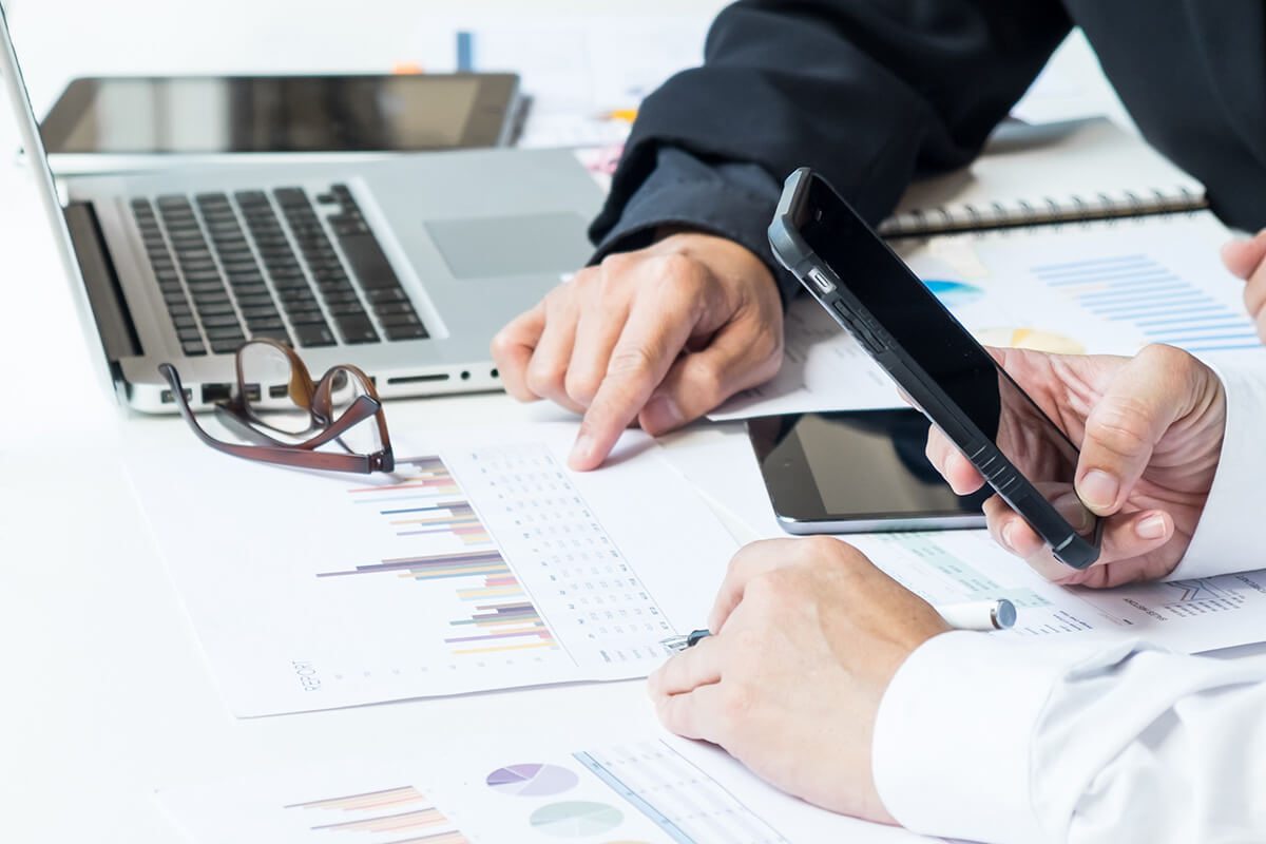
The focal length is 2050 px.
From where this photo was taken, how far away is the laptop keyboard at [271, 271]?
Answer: 97.7 cm.
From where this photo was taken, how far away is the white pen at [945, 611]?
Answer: 72.7 cm.
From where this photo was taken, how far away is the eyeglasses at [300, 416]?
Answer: 90.2 cm.
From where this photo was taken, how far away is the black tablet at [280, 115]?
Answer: 121.4 cm.
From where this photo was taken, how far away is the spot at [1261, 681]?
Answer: 69.4 cm.
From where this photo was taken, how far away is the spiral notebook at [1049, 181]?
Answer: 114.4 cm.
